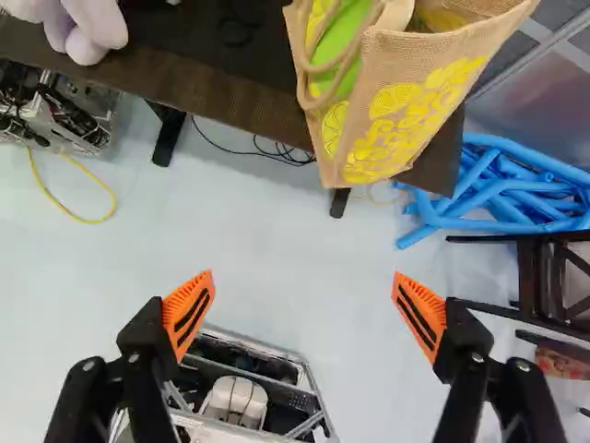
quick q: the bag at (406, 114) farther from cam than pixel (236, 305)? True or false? false
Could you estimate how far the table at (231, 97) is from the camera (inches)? about 18.6 inches
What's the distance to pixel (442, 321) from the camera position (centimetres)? about 12.2 centimetres
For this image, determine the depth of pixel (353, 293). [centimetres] about 114.6 centimetres
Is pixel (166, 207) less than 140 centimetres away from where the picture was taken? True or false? true
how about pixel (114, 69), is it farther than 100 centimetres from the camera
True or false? false
